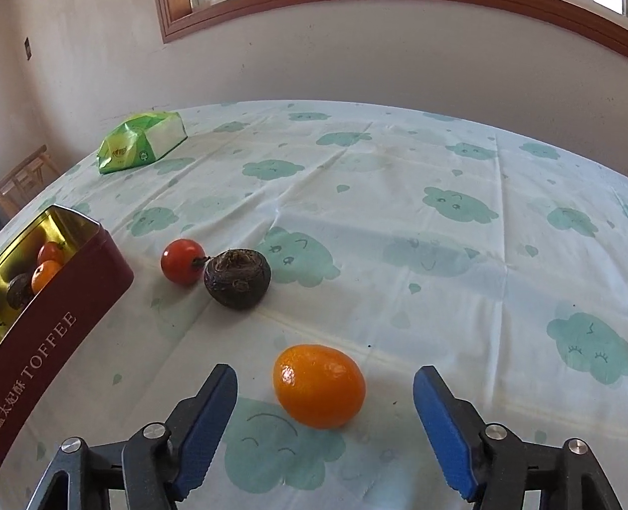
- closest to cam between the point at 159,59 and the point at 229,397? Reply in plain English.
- The point at 229,397 is closest.
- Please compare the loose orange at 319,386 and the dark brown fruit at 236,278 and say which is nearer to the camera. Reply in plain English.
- The loose orange, by the look of it.
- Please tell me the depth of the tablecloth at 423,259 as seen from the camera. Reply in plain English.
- Around 0.190 metres.
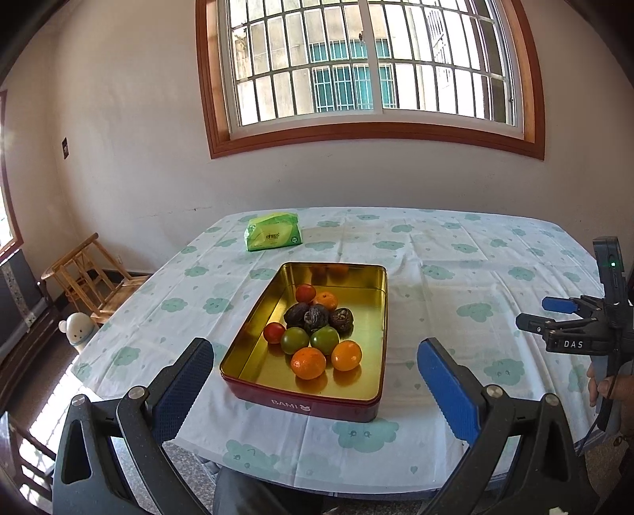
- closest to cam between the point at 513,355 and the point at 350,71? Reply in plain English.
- The point at 513,355 is closest.
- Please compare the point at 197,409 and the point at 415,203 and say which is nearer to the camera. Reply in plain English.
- The point at 197,409, by the look of it.
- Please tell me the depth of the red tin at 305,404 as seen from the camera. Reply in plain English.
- Around 0.216 metres.
